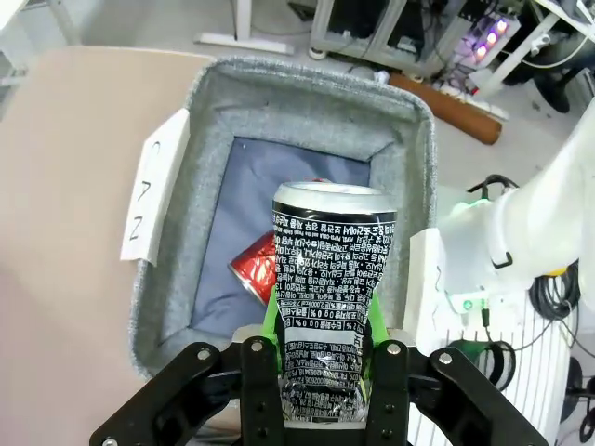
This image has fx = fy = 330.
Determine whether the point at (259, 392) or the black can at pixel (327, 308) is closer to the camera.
the point at (259, 392)
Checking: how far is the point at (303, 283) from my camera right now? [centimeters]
11.9 cm
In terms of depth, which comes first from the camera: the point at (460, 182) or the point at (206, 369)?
the point at (206, 369)
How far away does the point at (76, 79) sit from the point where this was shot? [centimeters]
34.1 cm
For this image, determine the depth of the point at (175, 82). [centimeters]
36.0 cm
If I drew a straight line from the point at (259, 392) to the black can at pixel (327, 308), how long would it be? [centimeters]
4.2 cm
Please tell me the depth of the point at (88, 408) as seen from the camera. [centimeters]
26.1 cm
